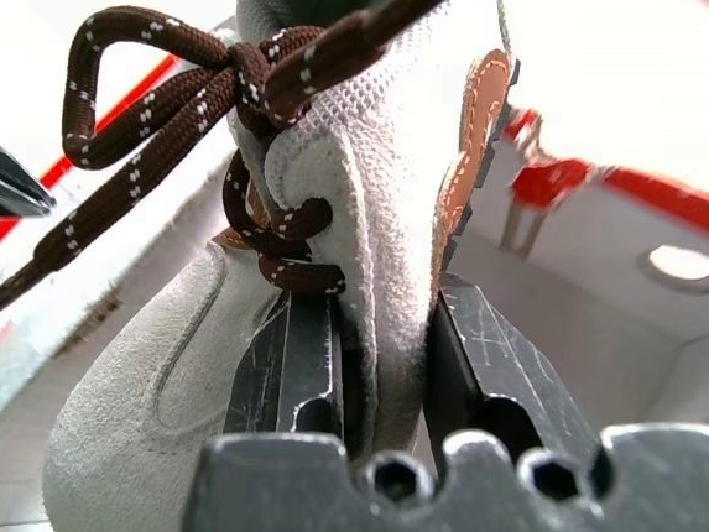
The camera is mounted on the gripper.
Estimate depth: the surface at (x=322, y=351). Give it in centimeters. 6.4 centimetres
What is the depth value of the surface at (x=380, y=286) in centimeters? 7.0 centimetres
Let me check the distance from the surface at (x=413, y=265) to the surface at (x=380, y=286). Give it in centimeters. 0.6 centimetres
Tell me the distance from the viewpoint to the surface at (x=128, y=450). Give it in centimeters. 9.1 centimetres
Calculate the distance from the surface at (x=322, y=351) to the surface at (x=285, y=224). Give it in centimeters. 1.8 centimetres
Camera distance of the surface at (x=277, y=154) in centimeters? 6.6 centimetres
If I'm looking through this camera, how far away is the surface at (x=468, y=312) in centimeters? 7.3 centimetres
